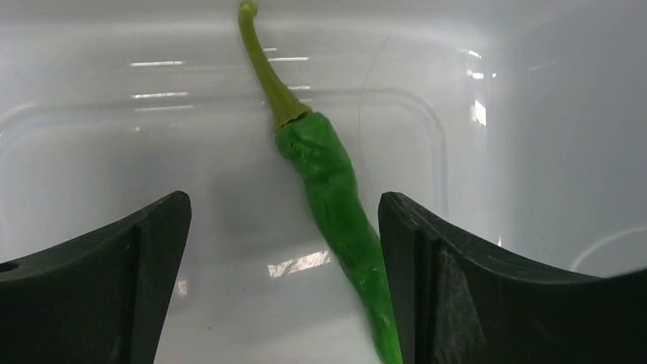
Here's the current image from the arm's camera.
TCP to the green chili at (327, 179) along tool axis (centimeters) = 0.9
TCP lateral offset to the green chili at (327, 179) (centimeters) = right: 1.8
